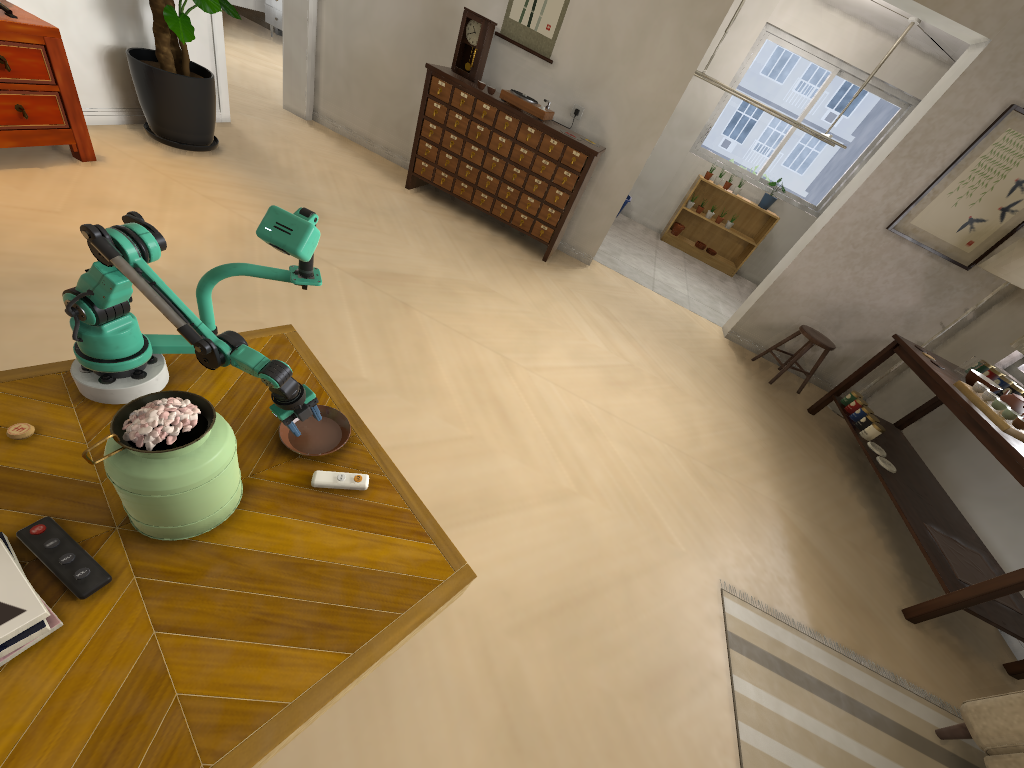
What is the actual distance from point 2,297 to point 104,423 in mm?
1142

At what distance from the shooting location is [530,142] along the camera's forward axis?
9.378 feet

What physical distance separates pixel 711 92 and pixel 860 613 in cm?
535.5

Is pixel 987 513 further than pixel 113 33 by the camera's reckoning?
Yes

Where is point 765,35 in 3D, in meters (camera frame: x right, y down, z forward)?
(2.772, -3.811, 4.289)

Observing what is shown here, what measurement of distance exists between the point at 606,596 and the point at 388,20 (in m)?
4.199

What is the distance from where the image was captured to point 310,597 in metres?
0.698

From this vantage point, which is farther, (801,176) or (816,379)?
(801,176)

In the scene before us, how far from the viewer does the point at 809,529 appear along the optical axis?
6.720ft

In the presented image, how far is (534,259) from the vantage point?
3266 mm

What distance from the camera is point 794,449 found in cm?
259.4

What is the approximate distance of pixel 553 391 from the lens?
2084 millimetres

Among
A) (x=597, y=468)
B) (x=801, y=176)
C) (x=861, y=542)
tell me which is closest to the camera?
(x=597, y=468)

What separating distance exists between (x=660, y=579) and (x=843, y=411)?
2.274 meters

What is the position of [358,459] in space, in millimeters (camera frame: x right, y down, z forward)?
(-361, 177, 922)

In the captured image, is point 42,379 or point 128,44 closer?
point 42,379

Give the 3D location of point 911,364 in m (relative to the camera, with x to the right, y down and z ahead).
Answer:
(2.525, -0.123, 2.479)

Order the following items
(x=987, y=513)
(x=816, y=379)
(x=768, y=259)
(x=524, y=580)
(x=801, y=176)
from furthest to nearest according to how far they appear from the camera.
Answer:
(x=801, y=176) > (x=768, y=259) > (x=816, y=379) > (x=987, y=513) > (x=524, y=580)

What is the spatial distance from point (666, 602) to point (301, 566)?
4.186 ft

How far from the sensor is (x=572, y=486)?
1.664 metres

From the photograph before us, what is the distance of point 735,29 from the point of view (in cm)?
427.8

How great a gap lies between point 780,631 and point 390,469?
1.639 metres

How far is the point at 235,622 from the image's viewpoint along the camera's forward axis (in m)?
0.637
